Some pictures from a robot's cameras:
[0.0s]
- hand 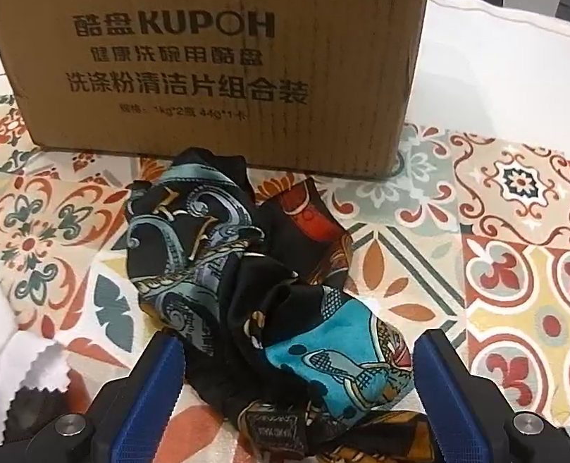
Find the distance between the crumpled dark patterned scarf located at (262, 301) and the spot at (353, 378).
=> The estimated distance from the spot at (353, 378) to the crumpled dark patterned scarf located at (262, 301) is 1.4 in.
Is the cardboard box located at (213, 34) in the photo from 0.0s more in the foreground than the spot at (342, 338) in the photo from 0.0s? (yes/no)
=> No.
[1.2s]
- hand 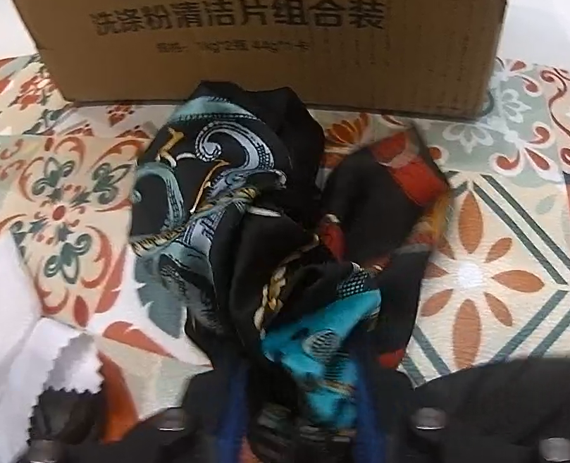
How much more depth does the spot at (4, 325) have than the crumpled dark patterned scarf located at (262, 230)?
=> The distance from the camera to the spot at (4, 325) minus the distance to the crumpled dark patterned scarf located at (262, 230) comes out to 2.1 in.
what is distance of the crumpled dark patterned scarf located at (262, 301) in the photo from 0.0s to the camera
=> The z-distance from the camera to the crumpled dark patterned scarf located at (262, 301) in the photo from 0.0s is 5.1 in.
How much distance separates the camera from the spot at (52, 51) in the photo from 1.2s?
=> Looking through the camera, the spot at (52, 51) in the photo from 1.2s is about 7.8 in away.
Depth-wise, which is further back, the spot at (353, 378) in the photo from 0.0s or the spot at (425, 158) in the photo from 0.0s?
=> Measured from the camera, the farther of the spot at (353, 378) in the photo from 0.0s and the spot at (425, 158) in the photo from 0.0s is the spot at (425, 158) in the photo from 0.0s.
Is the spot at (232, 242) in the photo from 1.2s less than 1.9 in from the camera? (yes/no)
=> No.
